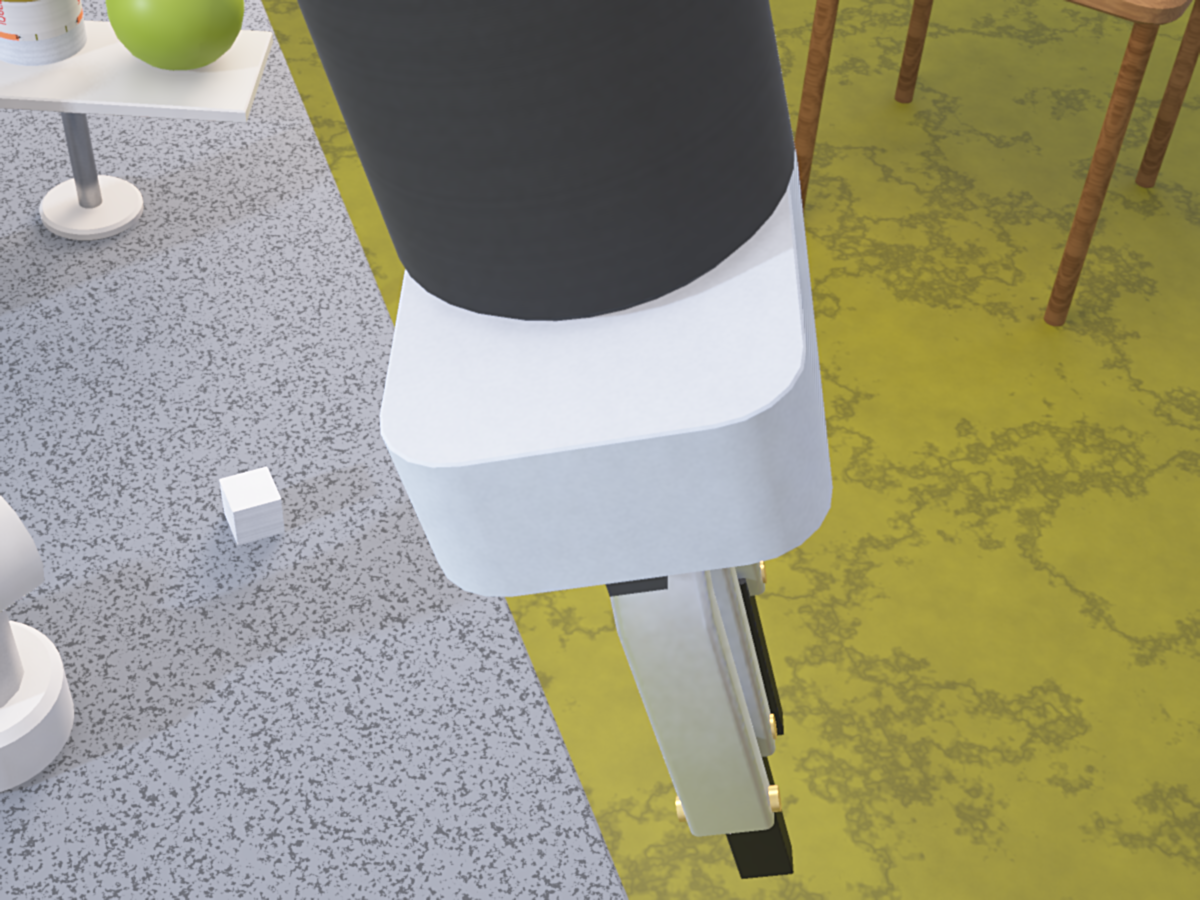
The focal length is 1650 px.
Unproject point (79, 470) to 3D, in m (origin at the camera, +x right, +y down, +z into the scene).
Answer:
(-0.256, 0.010, 0.809)

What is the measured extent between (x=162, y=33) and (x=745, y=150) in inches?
27.67

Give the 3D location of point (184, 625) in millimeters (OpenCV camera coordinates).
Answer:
(-187, 79, 742)

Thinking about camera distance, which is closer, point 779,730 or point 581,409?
point 581,409

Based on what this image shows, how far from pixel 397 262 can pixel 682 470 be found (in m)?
1.977

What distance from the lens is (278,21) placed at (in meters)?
2.572

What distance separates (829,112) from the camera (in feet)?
8.087

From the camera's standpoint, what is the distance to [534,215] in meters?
0.203

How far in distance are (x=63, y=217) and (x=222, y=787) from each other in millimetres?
408

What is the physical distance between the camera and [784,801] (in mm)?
1573

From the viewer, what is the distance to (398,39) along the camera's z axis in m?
0.190

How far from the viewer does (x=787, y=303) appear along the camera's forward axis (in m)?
0.211

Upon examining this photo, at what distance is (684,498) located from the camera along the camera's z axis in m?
0.207

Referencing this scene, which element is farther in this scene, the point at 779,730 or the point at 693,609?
the point at 779,730

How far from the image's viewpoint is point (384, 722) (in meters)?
0.709

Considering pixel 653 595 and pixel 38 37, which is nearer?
pixel 653 595

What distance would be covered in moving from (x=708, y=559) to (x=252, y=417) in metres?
0.657
